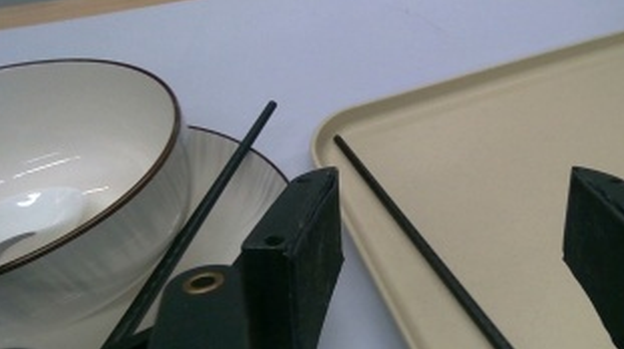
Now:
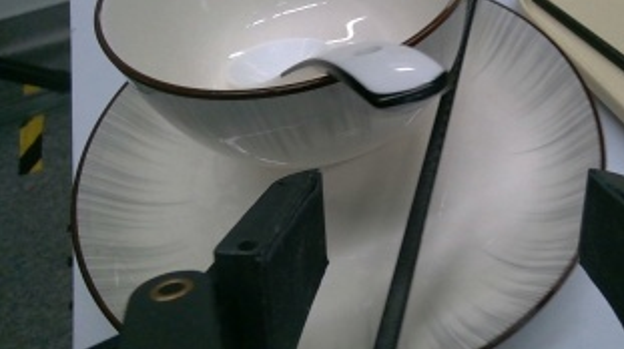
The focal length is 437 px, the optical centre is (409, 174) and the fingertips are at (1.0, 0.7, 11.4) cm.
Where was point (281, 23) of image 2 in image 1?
[27, 180]
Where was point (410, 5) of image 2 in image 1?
[145, 149]
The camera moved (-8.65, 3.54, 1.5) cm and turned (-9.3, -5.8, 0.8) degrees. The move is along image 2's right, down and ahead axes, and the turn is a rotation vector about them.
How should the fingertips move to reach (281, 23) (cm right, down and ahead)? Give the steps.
Same point in image 1: (27, 180)
Lens distortion: small
Without the rotation = (27, 180) rotated by (9.3, 5.8, -0.8) degrees = (95, 116)
Disparity in x = 95 - 281 = -186 px
Pixels from centre = 95 - 409 = -314 px
Depth = (focal length · move right - pixels from centre · move ahead) / disparity = (437 · (-8.65) - (-314) · 1.5) / (-186) = (-3780.05 - (-471)) / (-186) = -3309.05 / (-186) = 17.8 cm
Right of the camera = (x - centre x) · depth / focal length = (281 - 409) · 17.8 / 437 = -5.2 cm
Down from the camera = (y - centre y) · depth / focal length = (23 - 174) · 17.8 / 437 = -6.2 cm
From the fingertips = (right, down, depth) - fingertips = (-5.2, -6.2, 17.8) - (1.0, 0.7, 11.4) = (-6.2, -6.9, 6.4) cm
Between the fingers? no
